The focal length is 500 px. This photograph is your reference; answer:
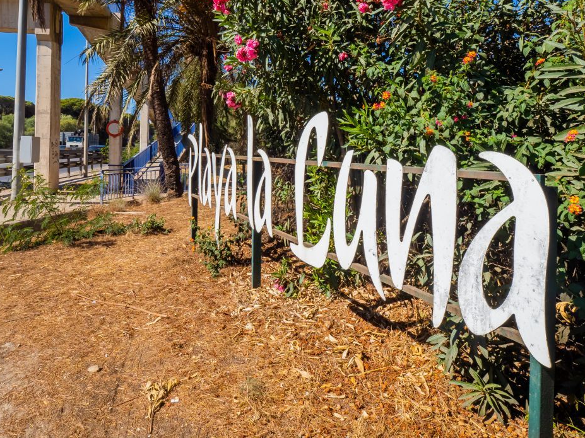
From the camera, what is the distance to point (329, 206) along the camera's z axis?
404cm

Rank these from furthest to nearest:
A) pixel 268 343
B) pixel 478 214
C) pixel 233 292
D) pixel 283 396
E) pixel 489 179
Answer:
pixel 233 292, pixel 268 343, pixel 283 396, pixel 478 214, pixel 489 179

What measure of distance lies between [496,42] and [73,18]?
629 inches

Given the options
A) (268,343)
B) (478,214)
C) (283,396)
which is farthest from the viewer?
(268,343)

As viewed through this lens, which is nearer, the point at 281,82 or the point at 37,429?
the point at 37,429

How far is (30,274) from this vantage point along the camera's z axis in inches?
217

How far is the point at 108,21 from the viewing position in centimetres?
1671

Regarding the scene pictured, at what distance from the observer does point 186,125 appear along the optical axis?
50.3 feet

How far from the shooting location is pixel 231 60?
4.04 metres

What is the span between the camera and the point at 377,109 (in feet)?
10.7

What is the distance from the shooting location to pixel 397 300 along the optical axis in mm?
4104

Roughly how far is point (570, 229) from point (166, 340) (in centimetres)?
284

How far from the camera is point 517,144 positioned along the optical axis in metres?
2.70

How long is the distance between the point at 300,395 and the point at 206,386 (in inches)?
24.3

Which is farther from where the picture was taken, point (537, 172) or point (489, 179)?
point (537, 172)

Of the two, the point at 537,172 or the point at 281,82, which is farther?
the point at 281,82

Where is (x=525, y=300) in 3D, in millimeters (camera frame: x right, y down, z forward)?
(872, 305, 1904)

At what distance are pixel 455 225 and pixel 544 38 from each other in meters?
1.41

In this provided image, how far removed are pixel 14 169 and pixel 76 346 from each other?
25.1ft

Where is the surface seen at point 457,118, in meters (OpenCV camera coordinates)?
(0.93, -0.57, 2.83)

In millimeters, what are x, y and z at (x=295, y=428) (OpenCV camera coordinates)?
(16, 1166, 2848)

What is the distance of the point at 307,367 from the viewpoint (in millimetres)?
3427

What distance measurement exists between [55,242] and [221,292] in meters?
3.35
